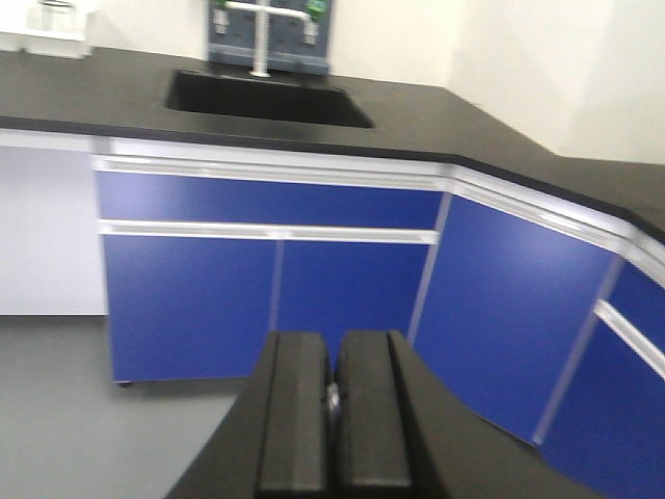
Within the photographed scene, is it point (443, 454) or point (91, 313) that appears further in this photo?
point (91, 313)

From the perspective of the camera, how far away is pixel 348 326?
1341 mm

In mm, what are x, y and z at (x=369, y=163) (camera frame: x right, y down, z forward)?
(84, -157, 1155)

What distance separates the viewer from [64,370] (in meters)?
1.39

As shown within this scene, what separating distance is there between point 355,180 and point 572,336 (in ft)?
1.96

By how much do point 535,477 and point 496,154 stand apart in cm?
121.3

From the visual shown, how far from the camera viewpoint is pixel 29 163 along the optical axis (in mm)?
1322

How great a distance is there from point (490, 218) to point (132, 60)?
1099 millimetres

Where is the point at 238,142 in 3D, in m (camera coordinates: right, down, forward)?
(-0.195, -0.188, 1.066)

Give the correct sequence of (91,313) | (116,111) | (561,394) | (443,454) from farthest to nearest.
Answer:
(91,313), (561,394), (116,111), (443,454)

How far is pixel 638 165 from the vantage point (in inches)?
50.84

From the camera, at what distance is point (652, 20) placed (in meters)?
1.15

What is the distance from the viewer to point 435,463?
0.07m

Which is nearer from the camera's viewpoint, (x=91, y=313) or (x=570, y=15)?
(x=570, y=15)

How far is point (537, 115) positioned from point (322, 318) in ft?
2.53

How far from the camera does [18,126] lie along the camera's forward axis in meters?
0.96

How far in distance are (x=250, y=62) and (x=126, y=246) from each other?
31.62 inches

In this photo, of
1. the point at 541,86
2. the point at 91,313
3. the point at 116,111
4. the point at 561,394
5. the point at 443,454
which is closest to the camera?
the point at 443,454

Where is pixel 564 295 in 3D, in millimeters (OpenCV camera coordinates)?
(514, 139, 1140)

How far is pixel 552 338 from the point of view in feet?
3.88

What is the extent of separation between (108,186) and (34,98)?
0.24m

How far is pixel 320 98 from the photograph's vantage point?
5.211 feet

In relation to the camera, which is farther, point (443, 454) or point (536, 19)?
point (536, 19)
